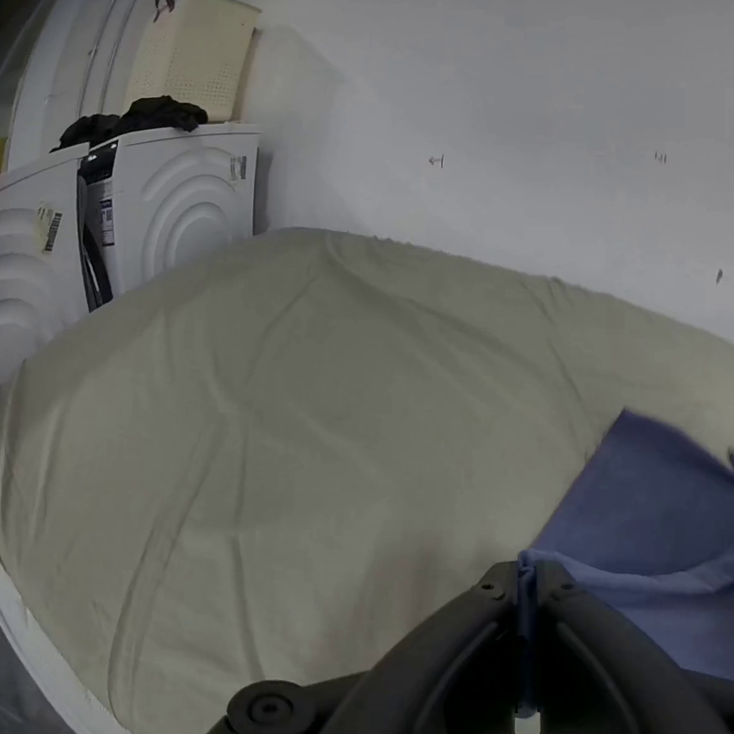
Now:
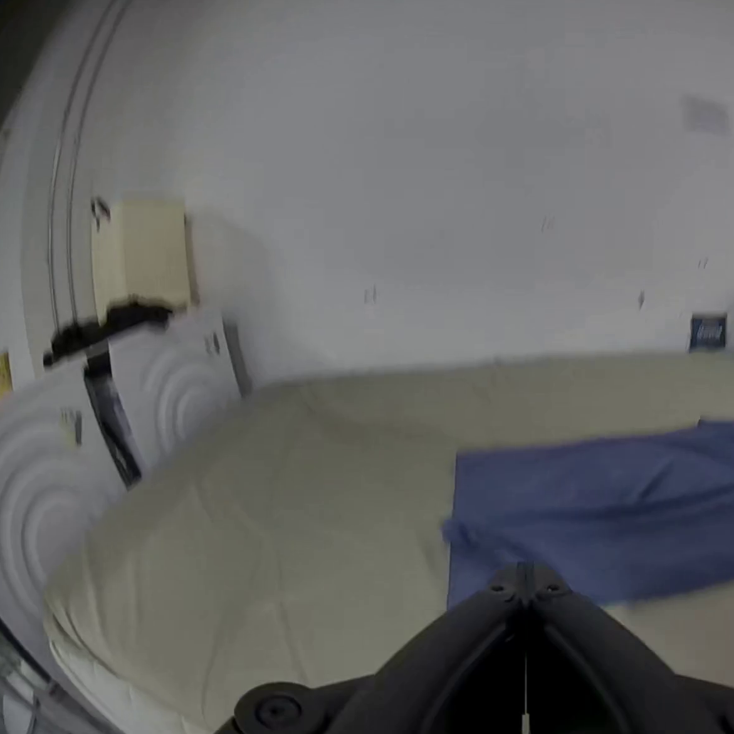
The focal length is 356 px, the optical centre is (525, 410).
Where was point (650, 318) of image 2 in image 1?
[719, 300]
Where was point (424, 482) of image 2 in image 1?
[475, 398]
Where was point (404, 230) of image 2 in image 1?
[501, 107]
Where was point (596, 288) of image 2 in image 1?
[680, 247]
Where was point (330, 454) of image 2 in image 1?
[349, 322]
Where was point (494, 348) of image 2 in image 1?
[551, 266]
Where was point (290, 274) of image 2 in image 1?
[352, 115]
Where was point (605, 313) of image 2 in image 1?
[678, 275]
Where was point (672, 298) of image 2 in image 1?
out of view
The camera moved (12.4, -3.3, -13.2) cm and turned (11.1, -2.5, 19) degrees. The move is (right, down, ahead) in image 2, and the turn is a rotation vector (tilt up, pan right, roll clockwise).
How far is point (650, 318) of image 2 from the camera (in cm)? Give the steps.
Match in image 1: (719, 300)
Lens distortion: too large to triangulate
Estimated depth: about 128.0 cm
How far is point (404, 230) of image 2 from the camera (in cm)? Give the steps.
Match in image 1: (501, 107)
Lens distortion: too large to triangulate
Estimated depth: about 107.9 cm
